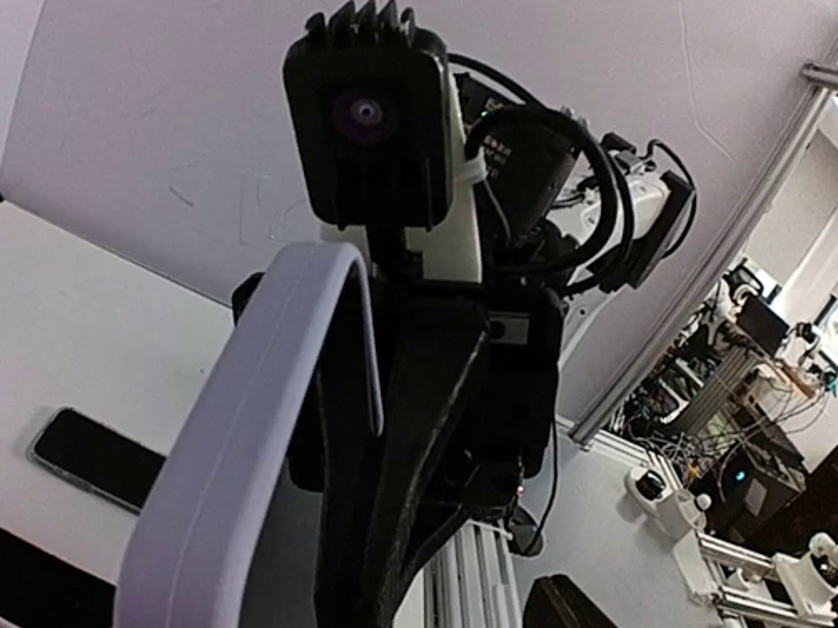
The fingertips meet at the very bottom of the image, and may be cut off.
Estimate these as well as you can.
What planar nudge makes the fingers point straight at the phone seen at 52,603?
236 mm to the left, 252 mm down

How much further along its pointing direction must the tool tip go to reach the level of the phone seen at 52,603?
157 mm

